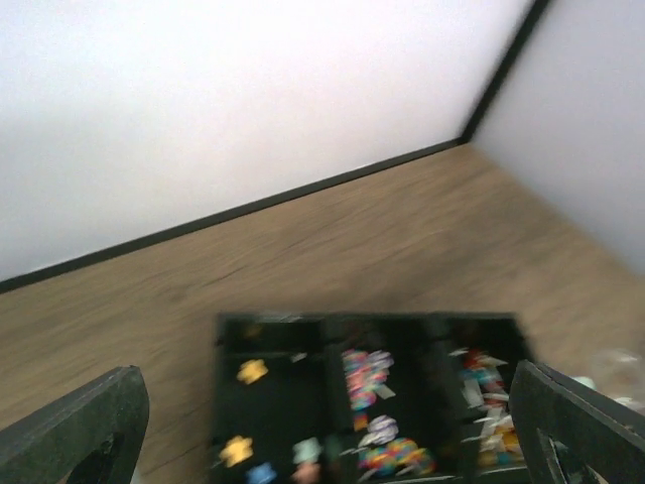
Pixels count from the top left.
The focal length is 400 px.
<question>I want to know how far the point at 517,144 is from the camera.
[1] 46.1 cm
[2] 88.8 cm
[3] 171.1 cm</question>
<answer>2</answer>
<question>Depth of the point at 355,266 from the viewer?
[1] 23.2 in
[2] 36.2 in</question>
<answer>1</answer>
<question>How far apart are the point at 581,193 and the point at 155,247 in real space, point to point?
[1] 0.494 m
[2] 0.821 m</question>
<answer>2</answer>
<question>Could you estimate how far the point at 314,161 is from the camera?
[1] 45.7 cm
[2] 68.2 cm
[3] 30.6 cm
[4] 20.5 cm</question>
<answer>2</answer>
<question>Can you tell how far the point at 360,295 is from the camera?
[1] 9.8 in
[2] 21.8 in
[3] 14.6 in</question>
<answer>2</answer>
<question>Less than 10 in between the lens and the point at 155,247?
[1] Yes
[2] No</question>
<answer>2</answer>
